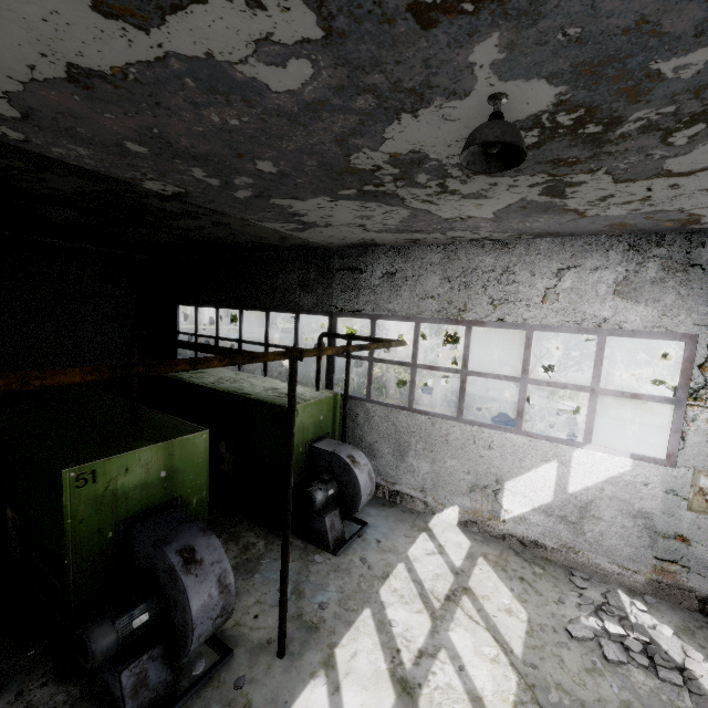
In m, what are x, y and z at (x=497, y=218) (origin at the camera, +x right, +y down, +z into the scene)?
(2.53, -2.39, 6.24)

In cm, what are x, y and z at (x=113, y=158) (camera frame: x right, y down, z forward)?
(-315, -255, 463)

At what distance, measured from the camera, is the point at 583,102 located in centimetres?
287

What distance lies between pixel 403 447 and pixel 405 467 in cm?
54

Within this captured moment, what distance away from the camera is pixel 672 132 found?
321 centimetres

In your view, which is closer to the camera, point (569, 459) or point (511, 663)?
point (511, 663)

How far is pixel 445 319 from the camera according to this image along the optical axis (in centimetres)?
872

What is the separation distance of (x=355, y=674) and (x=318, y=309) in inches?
326

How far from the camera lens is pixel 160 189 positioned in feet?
19.0

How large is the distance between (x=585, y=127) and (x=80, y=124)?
5.06 metres

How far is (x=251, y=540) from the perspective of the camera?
7.79 meters

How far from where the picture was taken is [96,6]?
2215 mm

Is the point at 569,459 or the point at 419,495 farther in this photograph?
the point at 419,495

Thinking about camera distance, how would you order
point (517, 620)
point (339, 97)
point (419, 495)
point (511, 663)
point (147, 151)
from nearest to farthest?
point (339, 97) → point (147, 151) → point (511, 663) → point (517, 620) → point (419, 495)

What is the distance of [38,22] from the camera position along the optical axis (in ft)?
7.81

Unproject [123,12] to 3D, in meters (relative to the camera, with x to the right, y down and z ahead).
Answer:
(-1.47, -2.17, 2.25)

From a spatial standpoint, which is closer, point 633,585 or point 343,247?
point 633,585

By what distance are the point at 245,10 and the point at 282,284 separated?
938 cm

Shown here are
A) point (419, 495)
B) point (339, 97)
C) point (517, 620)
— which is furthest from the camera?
point (419, 495)

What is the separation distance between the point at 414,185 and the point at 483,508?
737 centimetres

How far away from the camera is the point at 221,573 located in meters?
4.75

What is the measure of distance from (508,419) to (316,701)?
16912mm

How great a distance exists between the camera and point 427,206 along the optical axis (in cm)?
580
